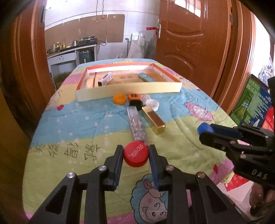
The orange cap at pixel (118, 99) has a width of 31 mm.
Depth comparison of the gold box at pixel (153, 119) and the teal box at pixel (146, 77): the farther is the teal box.
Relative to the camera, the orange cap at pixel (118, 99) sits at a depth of 236 mm.
